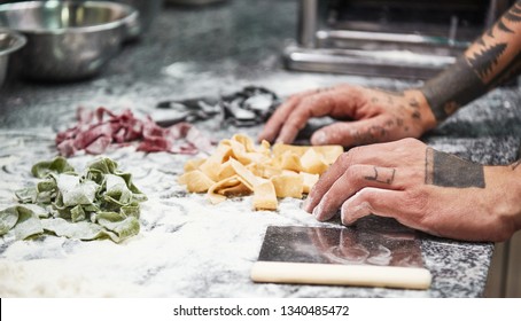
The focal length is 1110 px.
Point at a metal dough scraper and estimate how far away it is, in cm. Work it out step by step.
Location: (341, 258)
Edge pixels: (261, 253), (421, 260)
Apparent size = √((421 - 261)² + (260 - 253)²) = 160 px
Real size ≈ 13.3 cm
Depth = focal length · real size / apparent size = 1110 · 13.3 / 160 = 92.3 cm
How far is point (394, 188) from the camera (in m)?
0.959
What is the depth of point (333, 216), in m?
0.993
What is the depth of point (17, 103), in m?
1.295
